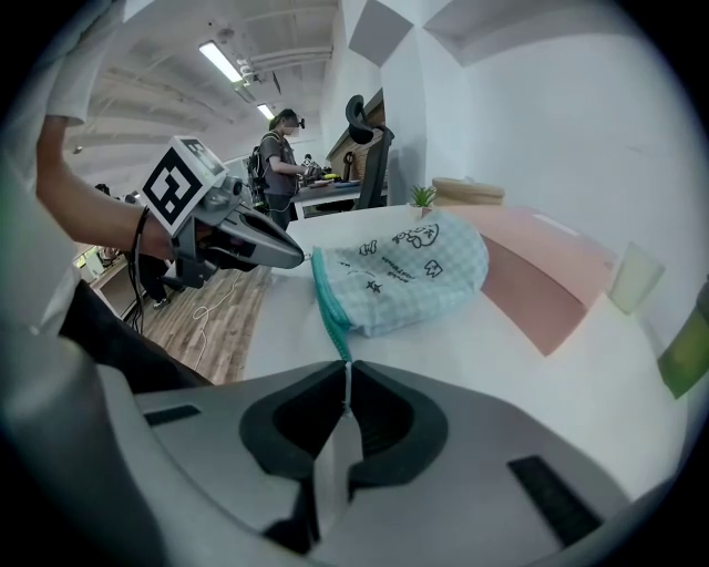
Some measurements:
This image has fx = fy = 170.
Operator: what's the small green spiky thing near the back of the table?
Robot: it's a small potted plant.
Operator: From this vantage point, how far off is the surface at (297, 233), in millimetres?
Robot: The surface at (297, 233) has a depth from the camera of 377 mm.
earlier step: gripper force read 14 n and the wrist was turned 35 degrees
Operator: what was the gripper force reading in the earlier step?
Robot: 14 n
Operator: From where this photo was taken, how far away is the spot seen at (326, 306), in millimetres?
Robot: The spot seen at (326, 306) lies at roughly 143 mm from the camera.
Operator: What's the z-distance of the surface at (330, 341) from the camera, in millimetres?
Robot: The surface at (330, 341) is at a depth of 138 mm.
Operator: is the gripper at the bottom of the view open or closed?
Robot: closed
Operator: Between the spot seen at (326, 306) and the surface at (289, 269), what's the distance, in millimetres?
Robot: distance from the spot seen at (326, 306) to the surface at (289, 269) is roughly 128 mm
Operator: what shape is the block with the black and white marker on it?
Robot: a cube
